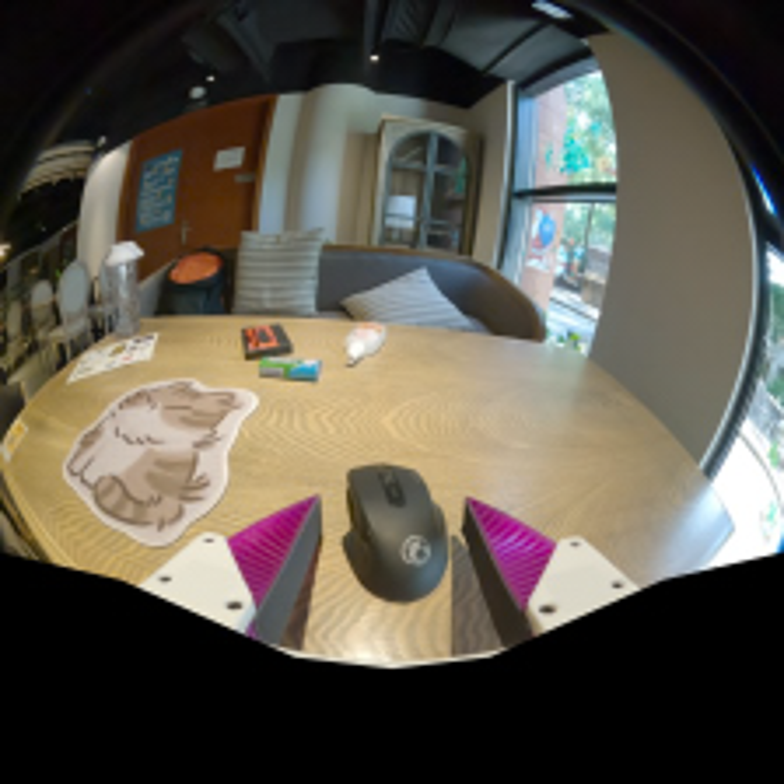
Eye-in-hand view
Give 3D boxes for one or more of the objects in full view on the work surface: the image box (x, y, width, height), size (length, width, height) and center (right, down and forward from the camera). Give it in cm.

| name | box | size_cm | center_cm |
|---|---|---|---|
| black computer mouse | [343, 466, 105, 136] | [9.9, 6.3, 3.8] | [-0.1, 9.6, 19.5] |

